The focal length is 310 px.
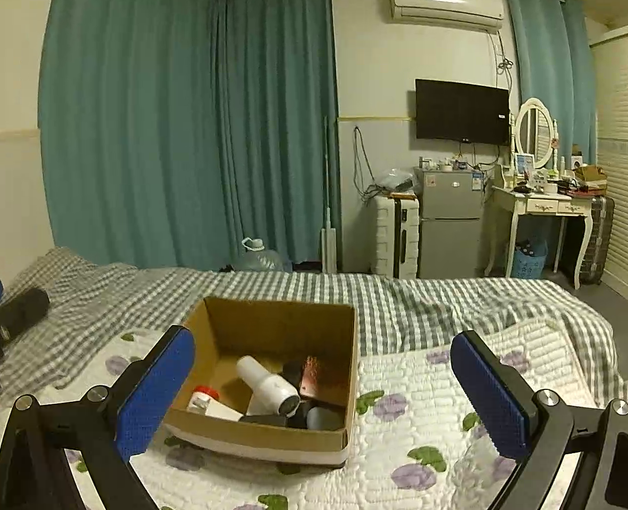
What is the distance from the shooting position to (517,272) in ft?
5.740

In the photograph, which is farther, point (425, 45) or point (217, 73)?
point (217, 73)

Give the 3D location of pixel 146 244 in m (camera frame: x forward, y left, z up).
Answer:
(1.432, 0.872, 0.048)

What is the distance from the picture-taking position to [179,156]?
1712mm

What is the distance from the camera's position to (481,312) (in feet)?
1.593

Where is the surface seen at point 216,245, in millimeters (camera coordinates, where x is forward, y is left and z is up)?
(2254, 739, 71)

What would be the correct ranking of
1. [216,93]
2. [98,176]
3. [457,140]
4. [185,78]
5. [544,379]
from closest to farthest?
1. [544,379]
2. [98,176]
3. [185,78]
4. [457,140]
5. [216,93]

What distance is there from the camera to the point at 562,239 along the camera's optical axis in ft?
6.148

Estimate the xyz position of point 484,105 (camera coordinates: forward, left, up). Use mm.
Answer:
(1764, -1215, 1059)

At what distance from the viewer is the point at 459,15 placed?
1.520m

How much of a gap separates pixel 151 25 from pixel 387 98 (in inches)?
65.13

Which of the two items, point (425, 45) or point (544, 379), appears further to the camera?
point (425, 45)

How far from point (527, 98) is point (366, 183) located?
1462mm

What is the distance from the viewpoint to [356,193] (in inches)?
87.45

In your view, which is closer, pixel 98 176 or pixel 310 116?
pixel 98 176

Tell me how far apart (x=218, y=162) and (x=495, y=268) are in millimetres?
2308

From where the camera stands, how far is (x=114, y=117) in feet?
3.696

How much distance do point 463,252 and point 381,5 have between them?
6.336 feet

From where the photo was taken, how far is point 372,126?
204.0 centimetres

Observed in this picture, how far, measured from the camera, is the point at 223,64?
201.0 centimetres

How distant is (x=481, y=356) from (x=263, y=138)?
238.0cm

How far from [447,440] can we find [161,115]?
6.097 ft

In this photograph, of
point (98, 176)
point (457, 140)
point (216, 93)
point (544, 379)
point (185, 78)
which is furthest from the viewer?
point (216, 93)
